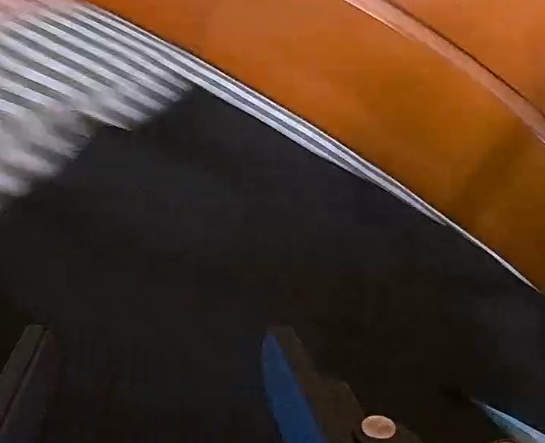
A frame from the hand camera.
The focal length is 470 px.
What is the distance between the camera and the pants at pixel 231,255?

about 27.3 cm

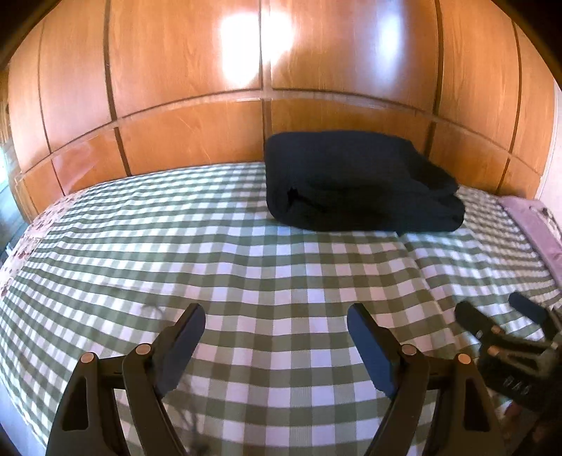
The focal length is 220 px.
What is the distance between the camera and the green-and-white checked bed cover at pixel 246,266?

about 21.3 cm

